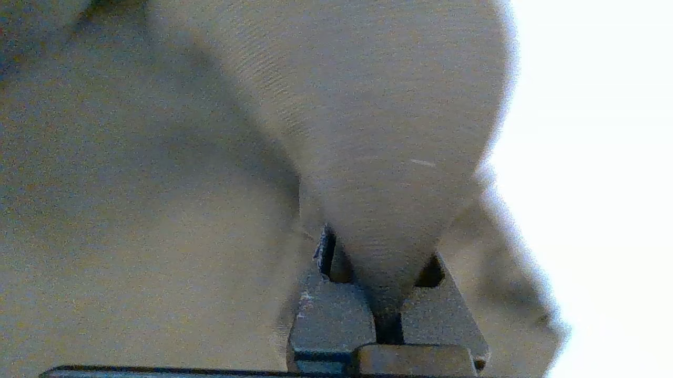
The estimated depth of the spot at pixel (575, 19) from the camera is 10.1 inches.
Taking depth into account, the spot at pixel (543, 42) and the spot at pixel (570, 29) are 1.0 inches apart.
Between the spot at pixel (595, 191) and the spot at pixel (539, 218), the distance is 2.3 inches.
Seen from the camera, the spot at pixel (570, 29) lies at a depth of 10.1 inches.
